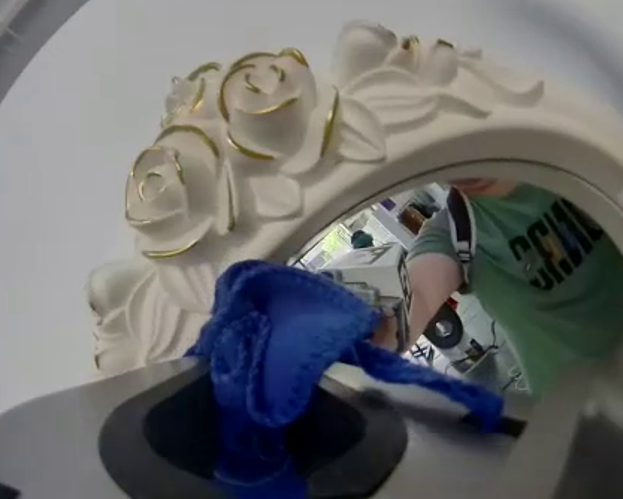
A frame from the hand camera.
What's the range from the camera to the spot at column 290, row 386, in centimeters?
8.2 centimeters.
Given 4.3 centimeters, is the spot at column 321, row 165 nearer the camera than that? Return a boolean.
False
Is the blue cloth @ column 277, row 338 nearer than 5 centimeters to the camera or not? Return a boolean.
False
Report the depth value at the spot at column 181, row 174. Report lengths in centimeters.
6.8 centimeters.
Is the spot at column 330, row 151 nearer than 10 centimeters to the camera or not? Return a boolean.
True
